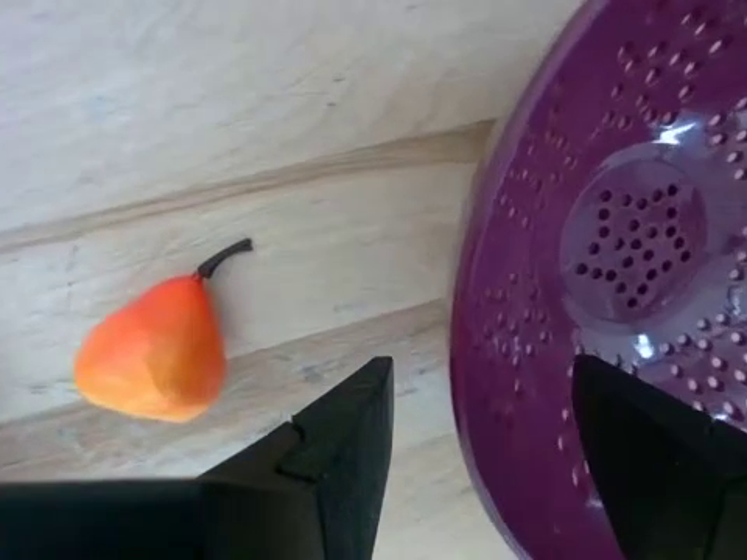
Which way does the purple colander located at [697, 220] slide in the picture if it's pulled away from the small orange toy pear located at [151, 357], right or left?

right

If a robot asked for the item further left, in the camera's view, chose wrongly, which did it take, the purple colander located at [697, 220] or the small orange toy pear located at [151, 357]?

the purple colander

